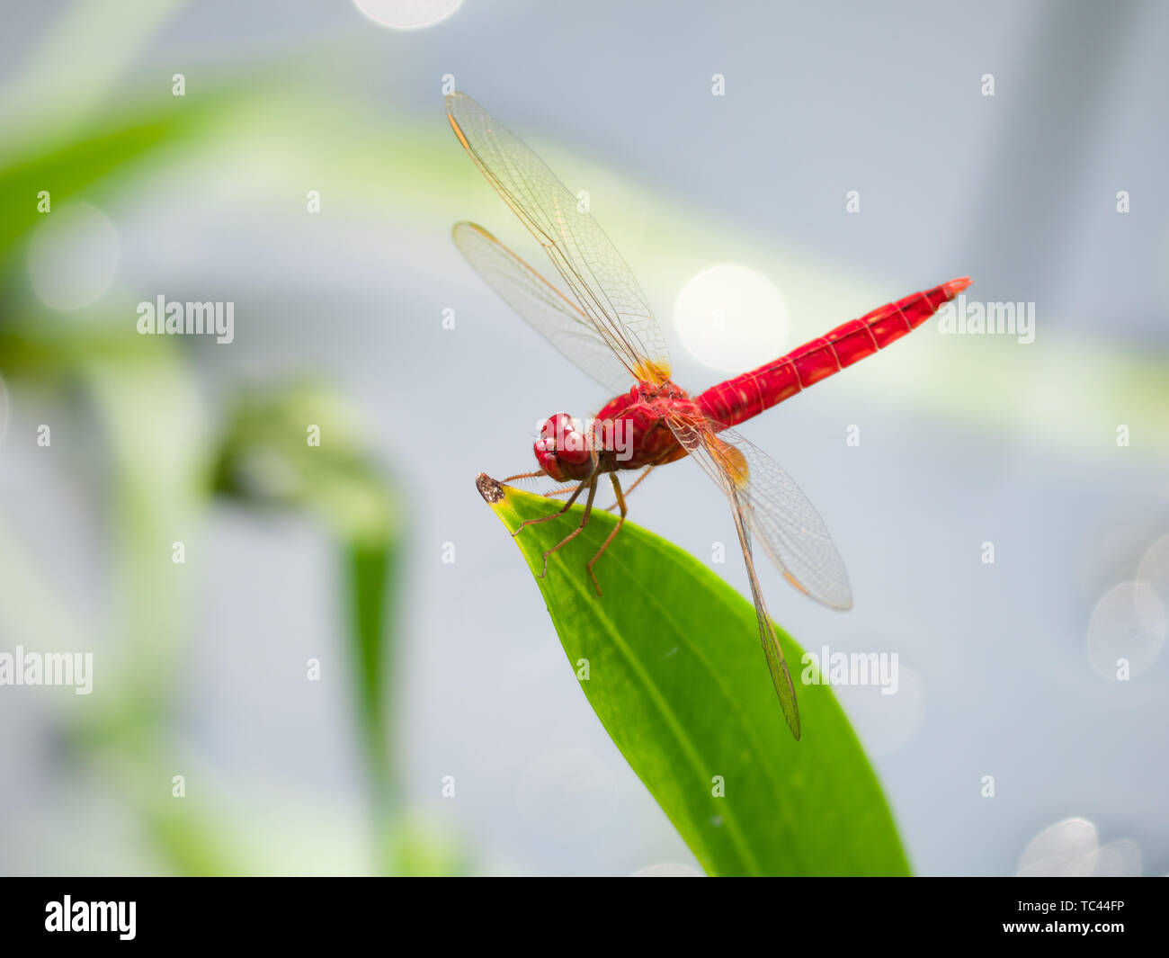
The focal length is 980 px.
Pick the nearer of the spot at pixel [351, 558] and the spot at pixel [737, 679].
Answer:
spot at pixel [737, 679]
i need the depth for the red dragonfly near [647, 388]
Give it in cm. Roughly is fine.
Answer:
8
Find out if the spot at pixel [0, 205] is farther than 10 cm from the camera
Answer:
no
